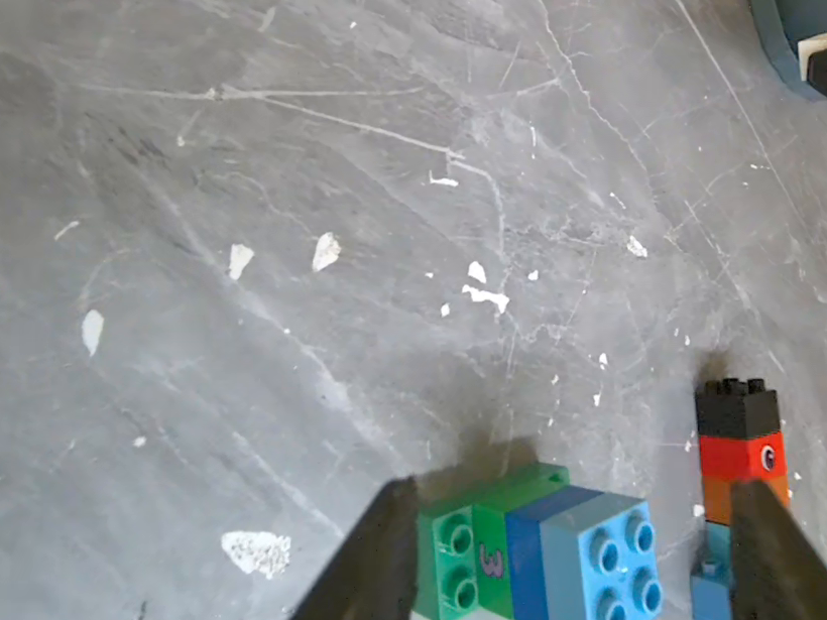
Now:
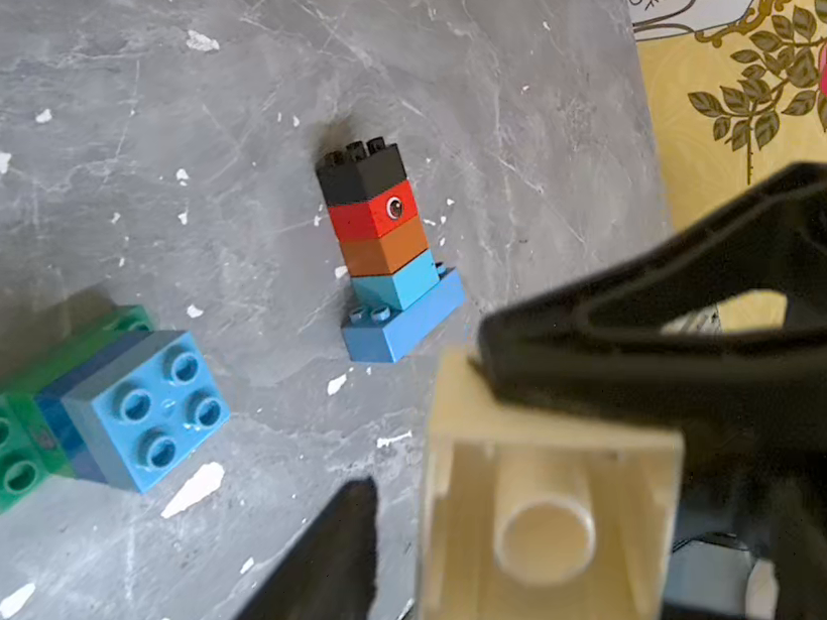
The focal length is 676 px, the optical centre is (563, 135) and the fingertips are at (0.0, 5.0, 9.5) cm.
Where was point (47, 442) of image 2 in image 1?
[495, 568]
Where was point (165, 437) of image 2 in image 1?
[619, 602]
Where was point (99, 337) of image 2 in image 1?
[540, 483]
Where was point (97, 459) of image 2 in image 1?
[550, 602]
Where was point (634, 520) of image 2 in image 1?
out of view
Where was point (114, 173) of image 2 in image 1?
[562, 340]
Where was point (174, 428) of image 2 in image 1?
[624, 598]
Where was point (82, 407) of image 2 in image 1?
[561, 539]
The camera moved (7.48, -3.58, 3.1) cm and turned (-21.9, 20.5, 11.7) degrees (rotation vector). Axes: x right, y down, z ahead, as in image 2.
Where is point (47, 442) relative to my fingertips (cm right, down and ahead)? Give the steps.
Same point in image 1: (495, 568)
Lens distortion: small
Without the rotation = (495, 568) rotated by (21.9, -20.5, -11.7) degrees = (323, 309)
Parallax in x = 323 - 47 = 276 px
Pixels from centre = 323 - 563 = -240 px
Depth = (focal length * move right - pixels from centre * move ahead) / parallax = (676 * 7.48 - (-240) * 3.1) / 276 = (5056.48 - (-744)) / 276 = 5800.48 / 276 = 21.0 cm
Right of the camera: about -16.1 cm
Down from the camera: about 8.9 cm
Offset = (right, down, depth) - fingertips = (-16.1, 8.9, 21.0) - (0.0, 5.0, 9.5) = (-16.1, 3.9, 11.5) cm
Would the fingertips close on that exact spot? no
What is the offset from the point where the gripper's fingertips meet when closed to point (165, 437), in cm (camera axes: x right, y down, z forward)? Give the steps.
Same point in image 1: (619, 602)
Lens distortion: small
Without the rotation = (619, 602) rotated by (21.9, -20.5, -11.7) degrees = (439, 297)
Parallax in x = 439 - 165 = 274 px
Pixels from centre = 439 - 563 = -124 px
Depth = (focal length * move right - pixels from centre * move ahead) / parallax = (676 * 7.48 - (-124) * 3.1) / 274 = (5056.48 - (-384.4)) / 274 = 5440.88 / 274 = 19.9 cm
Right of the camera: about -11.7 cm
Down from the camera: about 8.3 cm
Offset = (right, down, depth) - fingertips = (-11.7, 8.3, 19.9) - (0.0, 5.0, 9.5) = (-11.7, 3.3, 10.4) cm
Would the fingertips close on that exact spot? no
